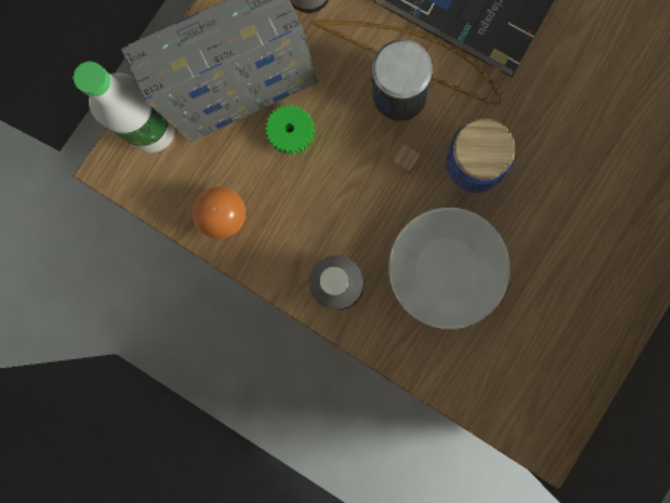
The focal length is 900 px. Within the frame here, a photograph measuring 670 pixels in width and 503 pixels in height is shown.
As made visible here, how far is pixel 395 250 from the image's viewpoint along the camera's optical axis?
1047 mm

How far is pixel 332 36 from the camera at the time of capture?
43.54 inches

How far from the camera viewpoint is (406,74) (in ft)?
3.195

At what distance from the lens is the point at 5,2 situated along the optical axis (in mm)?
1412

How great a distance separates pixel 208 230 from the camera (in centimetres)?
104.9

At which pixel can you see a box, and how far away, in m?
[224,61], 0.892 m

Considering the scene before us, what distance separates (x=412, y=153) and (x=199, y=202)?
0.835 feet

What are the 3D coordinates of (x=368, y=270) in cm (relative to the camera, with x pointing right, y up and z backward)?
(4.0, -2.3, -108.2)

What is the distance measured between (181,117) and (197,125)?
0.054 metres

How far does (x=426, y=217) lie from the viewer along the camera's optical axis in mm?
1051

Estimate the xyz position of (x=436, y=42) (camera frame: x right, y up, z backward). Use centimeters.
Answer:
(12.5, 25.6, -109.4)

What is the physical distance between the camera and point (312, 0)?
1068mm

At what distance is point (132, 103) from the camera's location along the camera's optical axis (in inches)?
37.37
